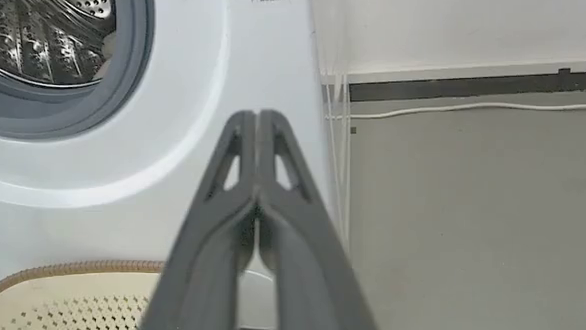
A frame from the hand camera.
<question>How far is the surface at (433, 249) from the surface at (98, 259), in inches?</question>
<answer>Close to 17.8 in.</answer>
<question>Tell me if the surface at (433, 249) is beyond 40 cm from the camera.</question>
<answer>yes</answer>
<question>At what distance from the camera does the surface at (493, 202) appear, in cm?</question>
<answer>Roughly 78.0 cm from the viewpoint.</answer>
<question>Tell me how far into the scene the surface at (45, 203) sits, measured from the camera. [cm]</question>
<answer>The camera is 53.0 cm from the surface at (45, 203).</answer>
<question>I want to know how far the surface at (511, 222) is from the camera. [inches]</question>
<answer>Maybe 29.4 in.</answer>
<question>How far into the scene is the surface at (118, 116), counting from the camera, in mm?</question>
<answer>The camera is 462 mm from the surface at (118, 116).</answer>
